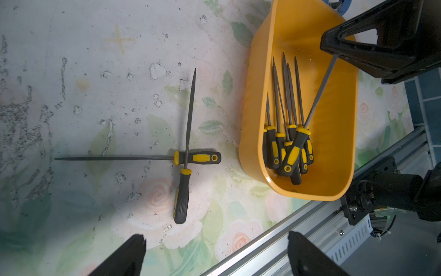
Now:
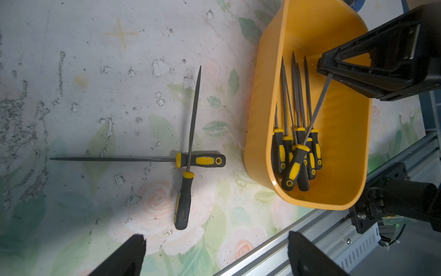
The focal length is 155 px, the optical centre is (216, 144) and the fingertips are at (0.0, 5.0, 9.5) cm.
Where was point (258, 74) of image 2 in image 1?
[250, 75]
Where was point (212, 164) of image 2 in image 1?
[208, 161]
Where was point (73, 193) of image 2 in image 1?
[77, 191]
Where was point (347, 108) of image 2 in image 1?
[337, 105]
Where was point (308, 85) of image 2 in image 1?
[298, 83]
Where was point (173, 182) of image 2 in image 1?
[171, 179]
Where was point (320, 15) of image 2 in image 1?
[306, 18]
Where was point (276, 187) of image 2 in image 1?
[270, 181]
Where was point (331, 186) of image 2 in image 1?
[322, 179]
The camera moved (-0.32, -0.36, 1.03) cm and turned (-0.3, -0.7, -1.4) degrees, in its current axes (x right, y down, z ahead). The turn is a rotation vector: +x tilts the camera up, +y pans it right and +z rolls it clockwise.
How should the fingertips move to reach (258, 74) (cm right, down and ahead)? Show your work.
In image 1: (250, 75)
Lens distortion: small
Without the rotation = (250, 75) rotated by (0.3, 0.7, 1.4) degrees = (254, 75)
Parallax in x = 254 - 258 = -4 px, too small to triangulate
Depth by eye ≈ 20.0 cm
Right of the camera ≈ 5.4 cm
Down from the camera ≈ -8.5 cm
From the fingertips = (right, down, depth) - fingertips = (5.4, -8.5, 20.0) - (0.0, 5.0, 9.5) = (5.4, -13.5, 10.5) cm
Between the fingers? no
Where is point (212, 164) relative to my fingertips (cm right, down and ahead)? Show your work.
In image 1: (208, 161)
Lens distortion: small
Without the rotation = (208, 161) rotated by (0.3, 0.7, 1.4) degrees = (209, 160)
Parallax in y = 160 - 164 = -4 px, too small to triangulate
Depth by eye ≈ 18.3 cm
Right of the camera ≈ -0.5 cm
Down from the camera ≈ 2.2 cm
From the fingertips = (right, down, depth) - fingertips = (-0.5, 2.2, 18.3) - (0.0, 5.0, 9.5) = (-0.5, -2.8, 8.8) cm
Between the fingers? no
